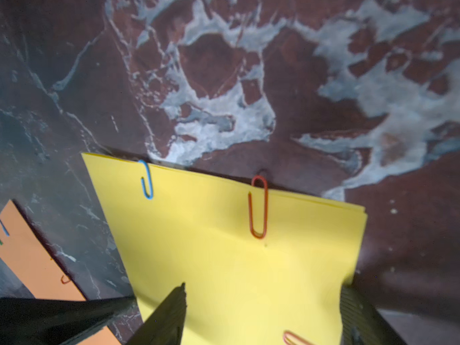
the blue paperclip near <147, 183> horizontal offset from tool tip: 6 centimeters left
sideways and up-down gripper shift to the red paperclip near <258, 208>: 0 centimeters left, 3 centimeters up
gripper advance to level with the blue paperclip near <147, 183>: 4 centimeters
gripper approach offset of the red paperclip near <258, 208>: 2 centimeters
